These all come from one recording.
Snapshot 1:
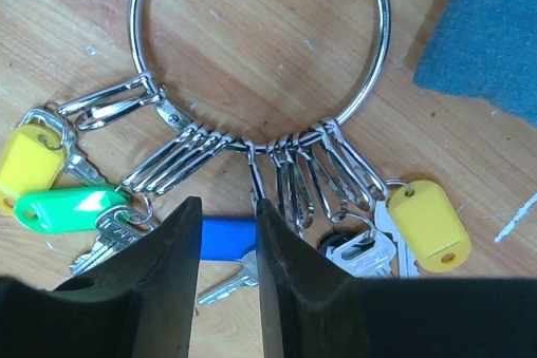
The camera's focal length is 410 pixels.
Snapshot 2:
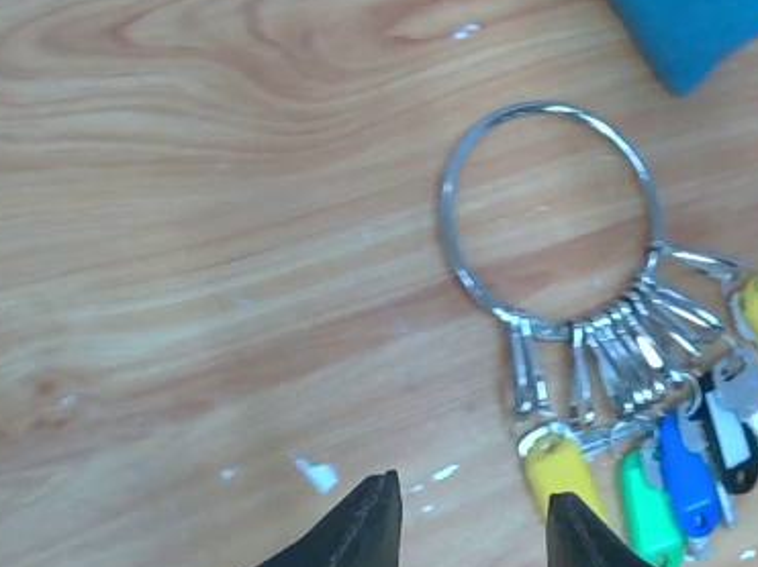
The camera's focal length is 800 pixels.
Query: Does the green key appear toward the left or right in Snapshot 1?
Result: left
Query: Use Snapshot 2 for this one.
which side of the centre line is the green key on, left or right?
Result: right
